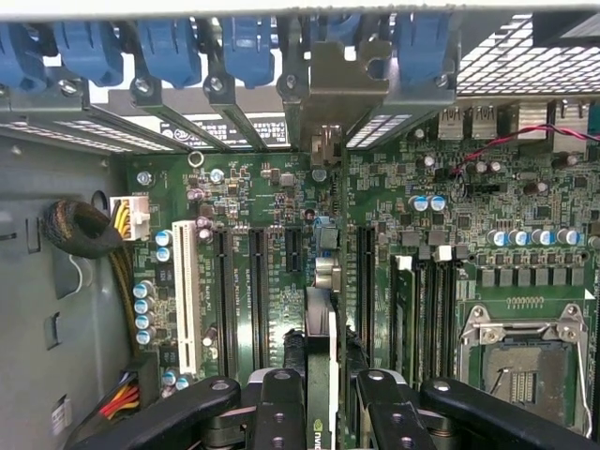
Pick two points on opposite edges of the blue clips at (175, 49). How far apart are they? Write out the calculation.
Actual span ≈ 1.2 cm
Edge pixels: (145, 58), (196, 44)
Apparent span = √((196 − 145)² + (58 − 44)²) = 53 px
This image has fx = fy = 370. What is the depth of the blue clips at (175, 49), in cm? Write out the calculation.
Distance = focal length × actual span / apparent span = 370 × 1.2 / 53 = 8.4 cm
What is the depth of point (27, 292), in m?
0.144
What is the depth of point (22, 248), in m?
0.142
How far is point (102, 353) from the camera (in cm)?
19.5
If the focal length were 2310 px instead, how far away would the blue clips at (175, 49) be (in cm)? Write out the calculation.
Distance = focal length × actual span / apparent span = 2310 × 1.2 / 53 = 52.3 cm
